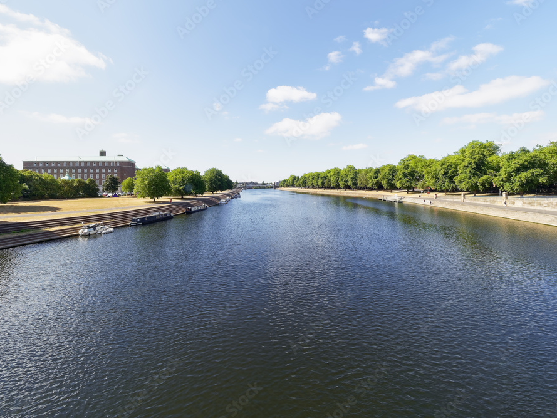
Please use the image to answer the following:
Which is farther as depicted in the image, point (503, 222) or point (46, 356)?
point (503, 222)

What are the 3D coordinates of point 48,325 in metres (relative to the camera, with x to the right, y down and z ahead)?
(-15.96, 8.11, 17.68)

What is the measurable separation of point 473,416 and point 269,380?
28.9 feet

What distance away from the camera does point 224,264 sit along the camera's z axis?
31627mm

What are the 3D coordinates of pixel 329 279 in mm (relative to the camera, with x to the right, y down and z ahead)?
(5265, 7282, 26492)

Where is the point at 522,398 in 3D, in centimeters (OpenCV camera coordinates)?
(1092, 851, 1159)

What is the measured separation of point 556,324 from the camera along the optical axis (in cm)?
1754

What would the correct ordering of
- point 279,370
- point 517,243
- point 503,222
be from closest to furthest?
point 279,370 < point 517,243 < point 503,222

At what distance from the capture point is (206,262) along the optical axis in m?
32.5

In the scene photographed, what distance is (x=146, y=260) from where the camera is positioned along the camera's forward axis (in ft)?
109

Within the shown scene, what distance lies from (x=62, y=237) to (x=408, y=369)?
183 feet

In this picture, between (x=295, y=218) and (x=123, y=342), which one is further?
(x=295, y=218)

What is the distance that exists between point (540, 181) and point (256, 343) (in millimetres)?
95451

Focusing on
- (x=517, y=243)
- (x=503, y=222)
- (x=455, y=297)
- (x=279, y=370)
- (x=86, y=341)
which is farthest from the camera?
(x=503, y=222)

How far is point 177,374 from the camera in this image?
13.1 m

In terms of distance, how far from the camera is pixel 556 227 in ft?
162

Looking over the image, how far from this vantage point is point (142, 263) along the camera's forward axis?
104 feet

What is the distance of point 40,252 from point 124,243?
10286 mm

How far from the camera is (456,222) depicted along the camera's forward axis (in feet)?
201

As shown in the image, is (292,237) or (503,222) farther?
(503,222)

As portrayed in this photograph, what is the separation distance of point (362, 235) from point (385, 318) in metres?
31.6

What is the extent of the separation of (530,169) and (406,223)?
47.7 meters

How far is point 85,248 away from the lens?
127ft
